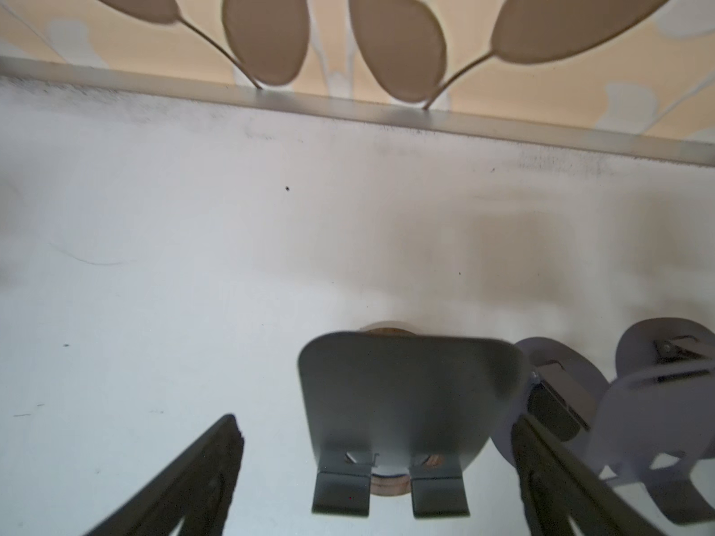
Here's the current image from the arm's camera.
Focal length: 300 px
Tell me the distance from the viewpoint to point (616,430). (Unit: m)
0.113m.
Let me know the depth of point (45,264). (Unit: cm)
Roughly 24.2cm.
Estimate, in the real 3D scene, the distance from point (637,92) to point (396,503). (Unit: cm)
About 33.1cm apart.
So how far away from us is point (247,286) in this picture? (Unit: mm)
That's 230mm.
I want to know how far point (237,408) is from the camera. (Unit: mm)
Somewhere near 208mm.
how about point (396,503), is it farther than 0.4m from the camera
No
